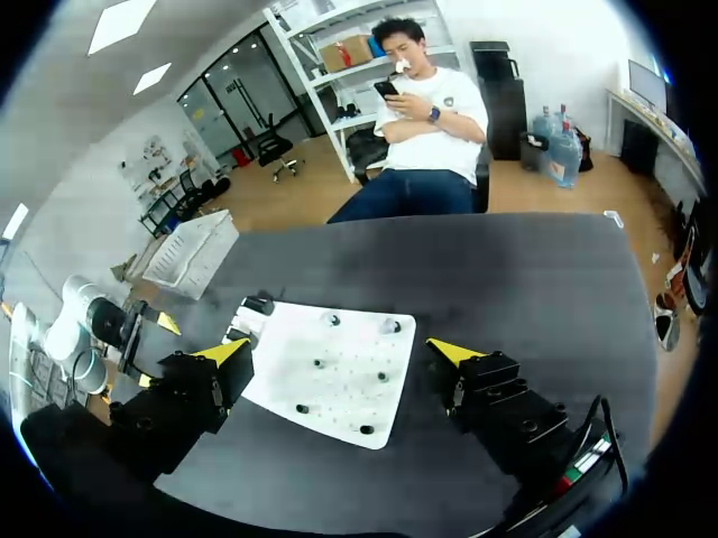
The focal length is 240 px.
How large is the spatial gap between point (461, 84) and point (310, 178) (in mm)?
2041

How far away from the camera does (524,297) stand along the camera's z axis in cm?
22.4

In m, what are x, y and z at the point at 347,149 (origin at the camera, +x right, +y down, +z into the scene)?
(0.011, -0.998, 1.961)

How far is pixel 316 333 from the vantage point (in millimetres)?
301

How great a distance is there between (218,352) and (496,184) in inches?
73.37

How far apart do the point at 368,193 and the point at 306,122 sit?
339.0 centimetres

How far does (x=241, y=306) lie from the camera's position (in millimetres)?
393

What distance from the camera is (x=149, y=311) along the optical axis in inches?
11.38

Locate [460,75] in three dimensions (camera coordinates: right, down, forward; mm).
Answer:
(491, -797, 694)

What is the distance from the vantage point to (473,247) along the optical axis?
30.1 cm

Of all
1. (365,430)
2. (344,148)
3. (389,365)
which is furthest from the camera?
(344,148)

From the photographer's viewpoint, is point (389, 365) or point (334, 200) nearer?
point (389, 365)

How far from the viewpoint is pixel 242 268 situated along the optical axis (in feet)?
1.590

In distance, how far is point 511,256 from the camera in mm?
266

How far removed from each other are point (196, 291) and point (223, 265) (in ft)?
0.316

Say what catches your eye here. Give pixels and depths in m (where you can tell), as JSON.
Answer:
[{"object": "box", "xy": [192, 252]}, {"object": "board", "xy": [327, 392], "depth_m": 0.241}]

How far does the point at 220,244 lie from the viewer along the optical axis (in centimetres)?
53.7

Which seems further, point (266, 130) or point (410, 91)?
point (266, 130)
